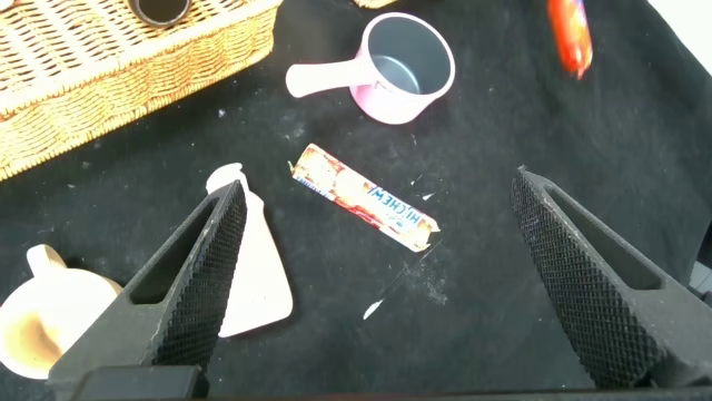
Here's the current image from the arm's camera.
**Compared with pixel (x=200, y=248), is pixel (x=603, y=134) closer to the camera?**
No

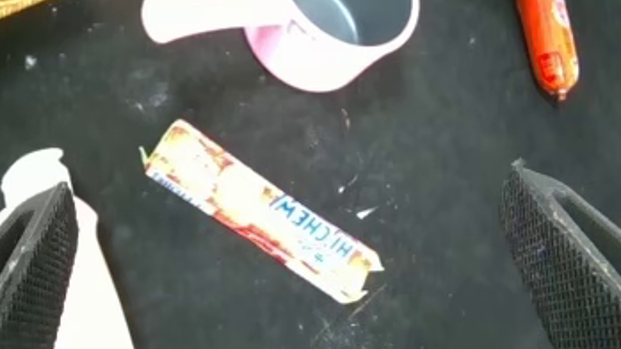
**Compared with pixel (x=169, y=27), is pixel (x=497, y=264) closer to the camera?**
No

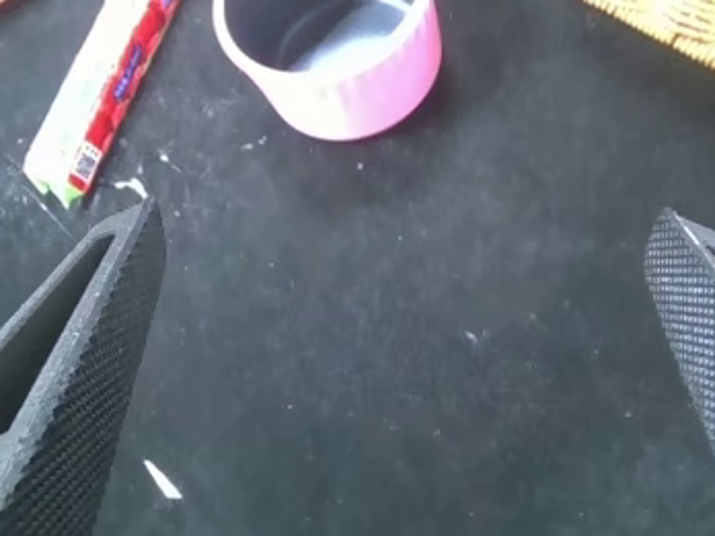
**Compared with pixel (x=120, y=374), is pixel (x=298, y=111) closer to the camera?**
No

